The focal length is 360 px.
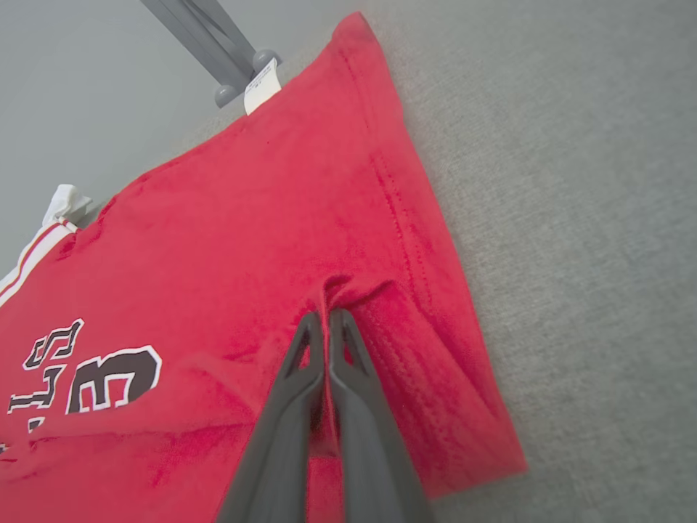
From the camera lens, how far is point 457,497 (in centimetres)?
9.3

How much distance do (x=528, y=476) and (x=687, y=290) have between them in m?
0.064

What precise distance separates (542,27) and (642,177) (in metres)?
0.086

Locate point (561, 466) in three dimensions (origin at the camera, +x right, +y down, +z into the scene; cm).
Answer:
(5.5, 5.3, 9.1)

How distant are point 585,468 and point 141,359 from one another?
175mm

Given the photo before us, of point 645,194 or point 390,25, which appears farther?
point 390,25

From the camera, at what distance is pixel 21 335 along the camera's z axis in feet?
0.737

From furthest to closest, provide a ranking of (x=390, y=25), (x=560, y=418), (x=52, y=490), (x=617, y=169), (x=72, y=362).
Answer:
(x=390, y=25)
(x=72, y=362)
(x=52, y=490)
(x=617, y=169)
(x=560, y=418)

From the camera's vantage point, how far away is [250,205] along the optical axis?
176mm

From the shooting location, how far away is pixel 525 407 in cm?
10.0

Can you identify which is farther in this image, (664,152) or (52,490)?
(52,490)

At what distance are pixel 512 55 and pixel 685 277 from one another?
0.111m

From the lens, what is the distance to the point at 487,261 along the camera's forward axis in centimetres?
12.4

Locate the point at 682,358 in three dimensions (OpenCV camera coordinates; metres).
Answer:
(0.083, 0.024, 0.091)

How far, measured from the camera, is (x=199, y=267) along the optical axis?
172 mm

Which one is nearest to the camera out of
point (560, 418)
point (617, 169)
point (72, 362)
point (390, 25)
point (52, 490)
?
point (560, 418)

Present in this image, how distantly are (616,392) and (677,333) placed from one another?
0.071 feet

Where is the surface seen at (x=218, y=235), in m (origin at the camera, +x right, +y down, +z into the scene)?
(-0.066, -0.013, 0.176)

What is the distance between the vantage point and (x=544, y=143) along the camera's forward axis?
134 mm

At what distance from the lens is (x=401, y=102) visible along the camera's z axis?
16.5 cm

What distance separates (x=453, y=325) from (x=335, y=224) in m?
0.063

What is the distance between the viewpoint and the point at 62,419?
0.541 feet
